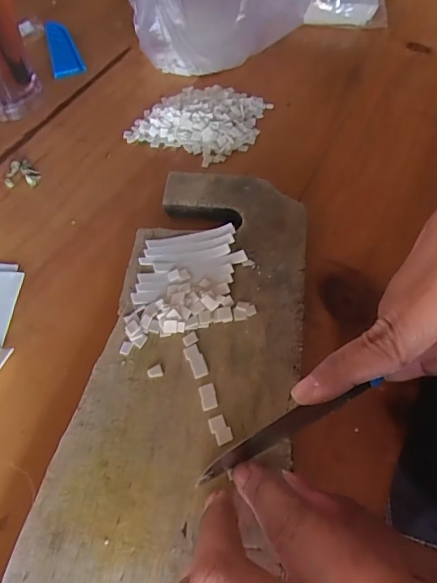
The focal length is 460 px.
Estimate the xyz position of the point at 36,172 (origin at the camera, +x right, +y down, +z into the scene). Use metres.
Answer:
(-0.125, -0.082, 0.316)

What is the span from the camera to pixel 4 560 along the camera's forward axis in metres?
0.192

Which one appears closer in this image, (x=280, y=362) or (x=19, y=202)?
(x=280, y=362)

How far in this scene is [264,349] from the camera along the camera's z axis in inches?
8.95

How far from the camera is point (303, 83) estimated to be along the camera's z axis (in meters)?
0.369

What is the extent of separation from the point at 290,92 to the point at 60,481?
12.44 inches

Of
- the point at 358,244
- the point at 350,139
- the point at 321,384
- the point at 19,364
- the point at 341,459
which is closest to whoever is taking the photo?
the point at 321,384

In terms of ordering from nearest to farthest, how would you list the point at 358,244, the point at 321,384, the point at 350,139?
the point at 321,384
the point at 358,244
the point at 350,139

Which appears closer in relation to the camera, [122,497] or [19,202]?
[122,497]

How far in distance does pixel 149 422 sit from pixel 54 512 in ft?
0.169

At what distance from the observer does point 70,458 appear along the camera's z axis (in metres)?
0.200

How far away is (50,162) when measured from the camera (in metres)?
0.325

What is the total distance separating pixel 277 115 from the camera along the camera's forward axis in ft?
1.151

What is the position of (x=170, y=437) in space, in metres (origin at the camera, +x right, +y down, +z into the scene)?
(-0.021, 0.065, 0.205)

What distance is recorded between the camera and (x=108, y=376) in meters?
0.223

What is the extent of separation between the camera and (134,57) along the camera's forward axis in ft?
1.319

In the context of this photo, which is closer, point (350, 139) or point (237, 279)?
point (237, 279)

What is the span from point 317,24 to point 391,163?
187 millimetres

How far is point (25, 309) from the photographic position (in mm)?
258

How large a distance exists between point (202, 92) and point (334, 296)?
199 millimetres

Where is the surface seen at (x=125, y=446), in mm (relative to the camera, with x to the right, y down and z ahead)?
(-41, 68, 203)

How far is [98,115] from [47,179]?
0.237ft

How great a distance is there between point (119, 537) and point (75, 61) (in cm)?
37.2
